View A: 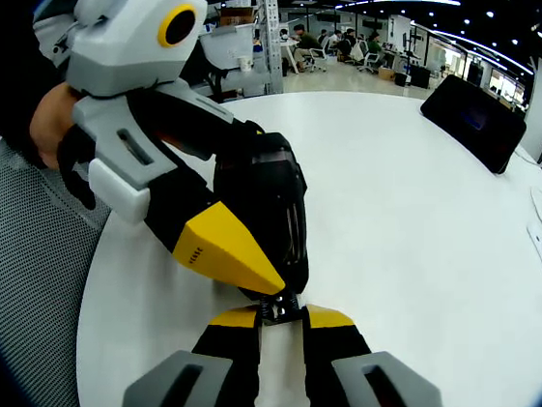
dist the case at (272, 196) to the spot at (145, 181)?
The 3D distance between the case at (272, 196) and the spot at (145, 181) comes to 5.4 cm.
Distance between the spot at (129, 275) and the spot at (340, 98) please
Between the spot at (129, 275) and the spot at (340, 98), the distance is 45.2 cm.
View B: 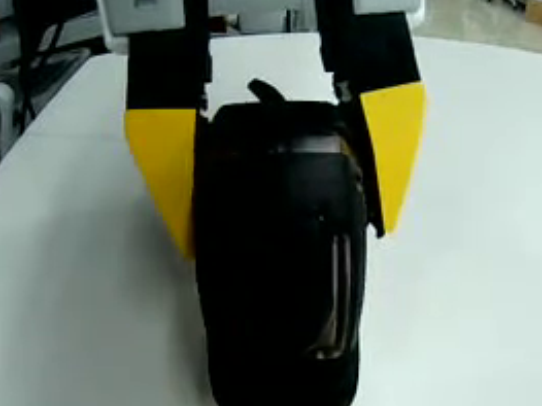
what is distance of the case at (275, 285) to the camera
The photo places the case at (275, 285) at a depth of 10.1 cm.
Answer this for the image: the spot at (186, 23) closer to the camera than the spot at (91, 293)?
Yep.
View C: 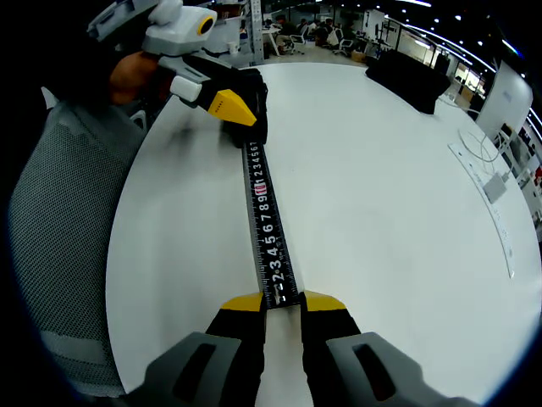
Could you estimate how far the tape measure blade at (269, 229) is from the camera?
Relative to the camera, the tape measure blade at (269, 229) sits at a depth of 13.6 cm.
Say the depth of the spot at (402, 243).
The camera depth at the spot at (402, 243) is 13.9 cm.
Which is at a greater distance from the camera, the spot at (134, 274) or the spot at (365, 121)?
From the camera's viewpoint, the farther of the spot at (134, 274) and the spot at (365, 121) is the spot at (365, 121).
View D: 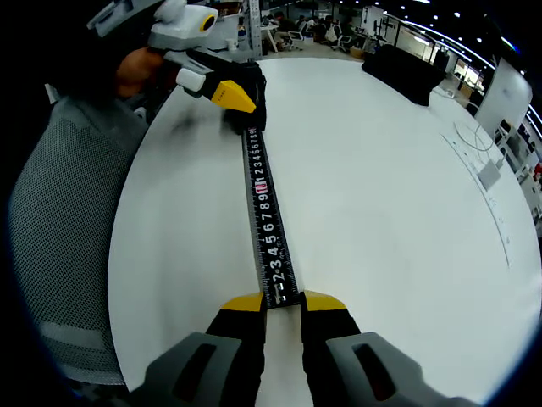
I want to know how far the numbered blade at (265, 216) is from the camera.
The z-distance from the camera to the numbered blade at (265, 216) is 14.4 cm.
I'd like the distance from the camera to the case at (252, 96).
The camera sees the case at (252, 96) at a depth of 17.5 cm.
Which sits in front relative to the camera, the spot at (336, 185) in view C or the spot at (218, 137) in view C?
Of the spot at (336, 185) in view C and the spot at (218, 137) in view C, the lower depth value goes to the spot at (336, 185) in view C.
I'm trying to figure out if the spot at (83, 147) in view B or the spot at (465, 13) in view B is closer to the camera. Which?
Of the two, the spot at (83, 147) in view B and the spot at (465, 13) in view B, the one nearest the camera is the spot at (83, 147) in view B.
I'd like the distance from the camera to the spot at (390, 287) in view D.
The depth of the spot at (390, 287) in view D is 12.0 cm.
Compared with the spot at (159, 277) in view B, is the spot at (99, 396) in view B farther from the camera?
Nope.
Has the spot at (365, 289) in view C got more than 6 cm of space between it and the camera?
Yep.
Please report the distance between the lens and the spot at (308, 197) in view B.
Seen from the camera, the spot at (308, 197) in view B lies at a depth of 10.0 cm.
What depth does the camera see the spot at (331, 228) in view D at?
Relative to the camera, the spot at (331, 228) in view D sits at a depth of 15.0 cm.
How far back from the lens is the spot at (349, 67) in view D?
The photo places the spot at (349, 67) in view D at a depth of 38.8 cm.
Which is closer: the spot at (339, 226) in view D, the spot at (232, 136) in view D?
Of the spot at (339, 226) in view D and the spot at (232, 136) in view D, nearest the camera position is the spot at (339, 226) in view D.
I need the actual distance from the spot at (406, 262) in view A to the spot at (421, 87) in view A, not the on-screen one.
From the spot at (406, 262) in view A to the spot at (421, 87) in view A it is 517.7 cm.
